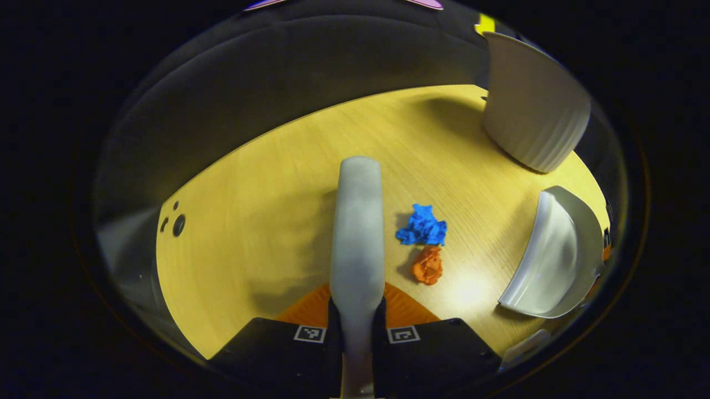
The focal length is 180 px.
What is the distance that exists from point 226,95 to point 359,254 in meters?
0.343

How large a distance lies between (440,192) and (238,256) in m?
0.275

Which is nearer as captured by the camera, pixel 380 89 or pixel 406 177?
pixel 406 177

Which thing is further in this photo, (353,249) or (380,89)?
(380,89)

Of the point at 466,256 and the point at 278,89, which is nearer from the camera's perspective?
the point at 466,256

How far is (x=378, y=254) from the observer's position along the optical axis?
0.117 meters

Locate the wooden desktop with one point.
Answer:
(266,210)

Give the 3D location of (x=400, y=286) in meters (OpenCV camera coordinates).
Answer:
(0.046, 0.096, 0.156)

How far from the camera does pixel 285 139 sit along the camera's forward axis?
0.967 ft

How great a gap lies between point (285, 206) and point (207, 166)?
0.285 meters

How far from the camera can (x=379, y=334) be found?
0.068 m

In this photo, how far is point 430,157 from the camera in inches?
8.96

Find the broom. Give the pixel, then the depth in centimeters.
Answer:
(356, 233), 12.2 centimeters

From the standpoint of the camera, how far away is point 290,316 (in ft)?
0.271

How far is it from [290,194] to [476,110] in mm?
441

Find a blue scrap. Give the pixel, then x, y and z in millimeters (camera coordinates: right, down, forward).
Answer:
[422, 226], at (69, 27, 169)

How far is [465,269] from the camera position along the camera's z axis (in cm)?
15.1

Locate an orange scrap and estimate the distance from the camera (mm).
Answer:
(427, 265), 148 mm

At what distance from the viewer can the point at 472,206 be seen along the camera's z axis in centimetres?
18.1

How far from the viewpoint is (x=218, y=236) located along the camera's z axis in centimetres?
20.9

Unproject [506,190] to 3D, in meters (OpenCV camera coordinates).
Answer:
(0.214, -0.020, 0.182)
